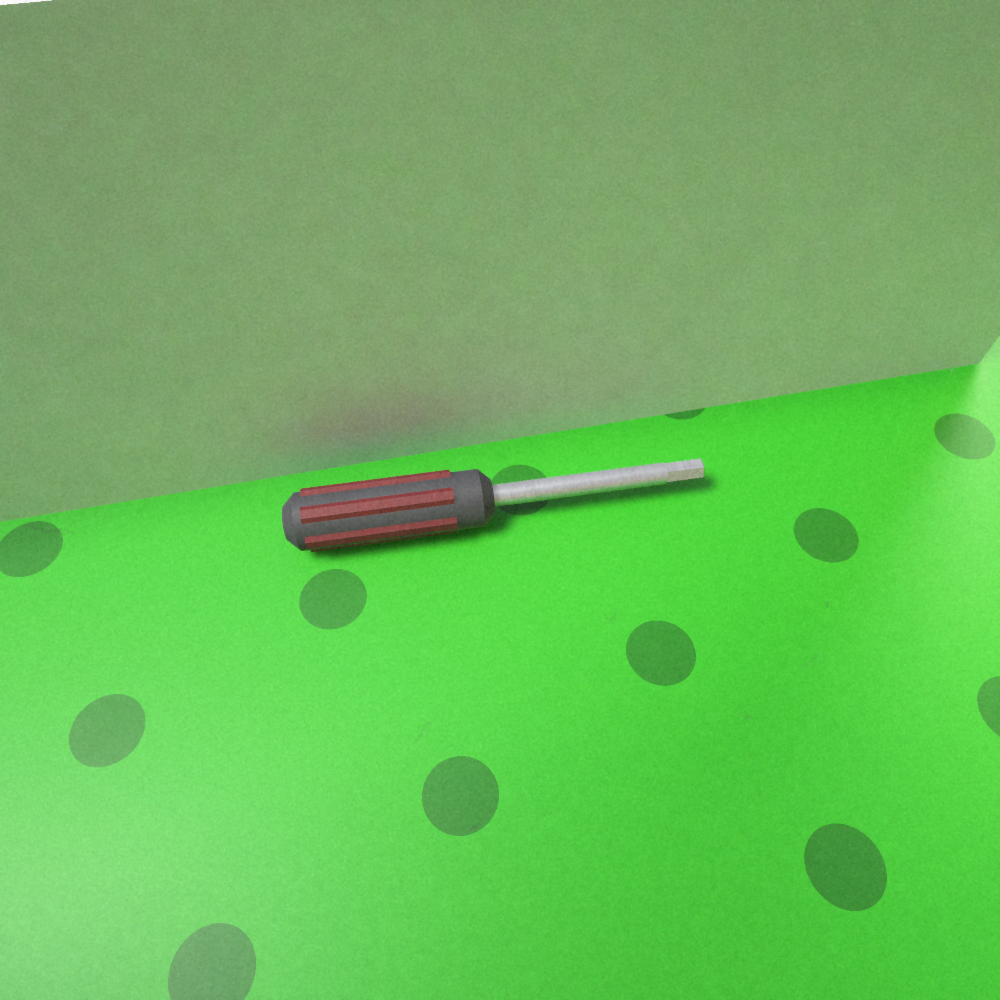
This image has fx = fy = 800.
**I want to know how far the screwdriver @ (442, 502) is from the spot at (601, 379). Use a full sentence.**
From the screwdriver @ (442, 502) to the spot at (601, 379) it is 5.4 cm.

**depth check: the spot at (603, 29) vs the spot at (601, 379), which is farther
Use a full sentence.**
Of the pair the spot at (603, 29) and the spot at (601, 379), the one farther out is the spot at (601, 379).

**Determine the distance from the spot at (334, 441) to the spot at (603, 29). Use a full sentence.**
The 3D distance between the spot at (334, 441) and the spot at (603, 29) comes to 11.5 cm.

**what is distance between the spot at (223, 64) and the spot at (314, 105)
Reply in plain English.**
Straight-line distance, the spot at (223, 64) to the spot at (314, 105): 1.5 cm.

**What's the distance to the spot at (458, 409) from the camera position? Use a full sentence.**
The distance between the lens and the spot at (458, 409) is 20.7 cm.

